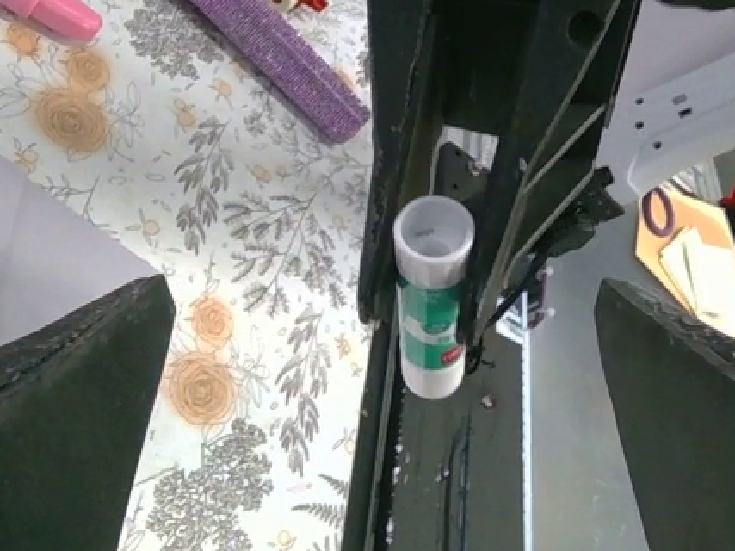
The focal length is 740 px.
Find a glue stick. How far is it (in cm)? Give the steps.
Location: (432, 221)
Opposite edges: (396, 297), (458, 297)
Span in the image = 458 − 396 = 62 px
Real span ≈ 1.6 cm
Distance from the camera = focal length × real span / span in the image = 740 × 1.6 / 62 = 19.1 cm
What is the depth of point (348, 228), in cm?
54.3
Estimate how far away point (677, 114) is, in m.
0.486
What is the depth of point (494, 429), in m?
0.542
